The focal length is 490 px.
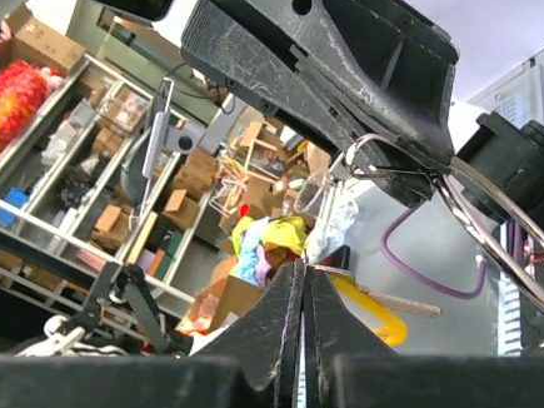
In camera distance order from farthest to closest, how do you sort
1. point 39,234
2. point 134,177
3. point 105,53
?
point 105,53
point 39,234
point 134,177

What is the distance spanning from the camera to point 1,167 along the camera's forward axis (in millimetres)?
3250

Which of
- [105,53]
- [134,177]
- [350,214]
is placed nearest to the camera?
[134,177]

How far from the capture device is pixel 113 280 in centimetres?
118.8

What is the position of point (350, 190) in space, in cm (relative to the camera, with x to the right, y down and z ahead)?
(15.9, -2.6, 97.6)

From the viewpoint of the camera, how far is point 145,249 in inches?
138.82

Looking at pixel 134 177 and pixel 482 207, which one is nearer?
pixel 482 207

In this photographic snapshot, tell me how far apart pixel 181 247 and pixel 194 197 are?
430 mm

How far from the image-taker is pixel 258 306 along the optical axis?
4.19 inches

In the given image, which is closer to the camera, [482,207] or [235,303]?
[482,207]

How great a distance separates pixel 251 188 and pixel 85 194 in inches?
45.34

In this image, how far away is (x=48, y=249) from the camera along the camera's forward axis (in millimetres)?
3415

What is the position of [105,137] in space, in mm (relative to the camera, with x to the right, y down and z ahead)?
(-1180, -475, 3607)

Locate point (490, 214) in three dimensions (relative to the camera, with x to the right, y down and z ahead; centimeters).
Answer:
(19.7, 1.0, 42.6)

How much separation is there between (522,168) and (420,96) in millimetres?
267

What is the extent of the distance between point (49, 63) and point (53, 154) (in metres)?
0.692

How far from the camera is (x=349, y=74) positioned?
153mm

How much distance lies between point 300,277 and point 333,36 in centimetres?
8.3

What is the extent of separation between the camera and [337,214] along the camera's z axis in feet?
3.081

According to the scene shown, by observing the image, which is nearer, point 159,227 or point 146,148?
point 146,148

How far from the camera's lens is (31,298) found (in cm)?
376.2

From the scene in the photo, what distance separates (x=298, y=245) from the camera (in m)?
2.672

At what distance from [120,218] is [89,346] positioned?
7.762ft
